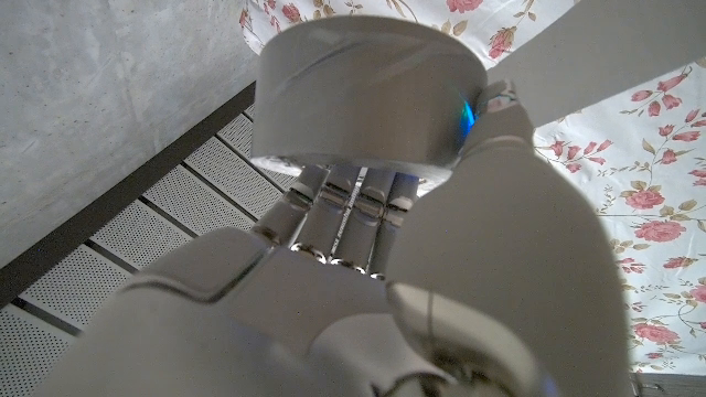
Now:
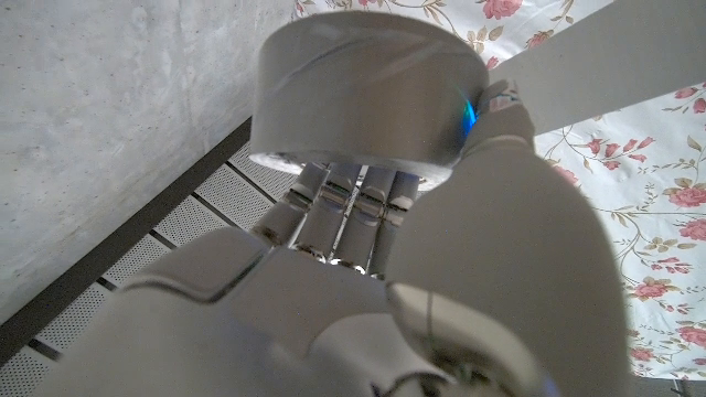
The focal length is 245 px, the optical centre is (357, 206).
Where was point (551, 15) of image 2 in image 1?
[513, 11]
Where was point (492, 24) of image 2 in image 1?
[456, 18]
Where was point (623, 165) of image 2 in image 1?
[584, 168]
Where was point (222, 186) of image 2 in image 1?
[178, 190]
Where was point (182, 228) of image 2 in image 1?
[127, 238]
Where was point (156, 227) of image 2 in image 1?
[93, 237]
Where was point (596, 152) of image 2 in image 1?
[559, 154]
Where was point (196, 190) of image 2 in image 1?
[146, 194]
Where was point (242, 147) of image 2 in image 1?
[200, 146]
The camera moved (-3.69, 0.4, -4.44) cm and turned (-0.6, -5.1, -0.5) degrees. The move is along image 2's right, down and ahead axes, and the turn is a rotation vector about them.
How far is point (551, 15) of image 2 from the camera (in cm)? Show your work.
Same point in image 1: (513, 11)
Lens distortion: small, but non-square pixels can throw off triangulation
Estimated depth: about 41.6 cm
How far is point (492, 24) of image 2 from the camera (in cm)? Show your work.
Same point in image 1: (456, 18)
Lens distortion: small, but non-square pixels can throw off triangulation
Estimated depth: about 46.1 cm
